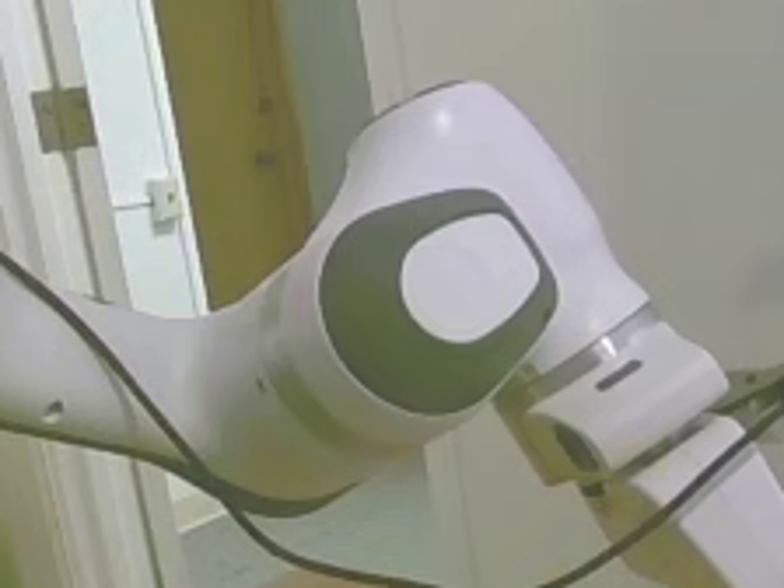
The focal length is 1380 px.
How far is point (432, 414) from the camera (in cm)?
53.0
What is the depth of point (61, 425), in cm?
55.9
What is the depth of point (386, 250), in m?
0.52
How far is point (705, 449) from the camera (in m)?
0.55
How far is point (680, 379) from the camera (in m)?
0.55
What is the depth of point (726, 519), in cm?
54.1
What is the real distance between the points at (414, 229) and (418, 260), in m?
0.01
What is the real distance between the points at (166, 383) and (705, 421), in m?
0.23
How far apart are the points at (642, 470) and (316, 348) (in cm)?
13.8
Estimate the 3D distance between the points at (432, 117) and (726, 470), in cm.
19.2
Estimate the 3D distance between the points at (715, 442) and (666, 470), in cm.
2.3
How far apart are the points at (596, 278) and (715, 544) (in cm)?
13.2
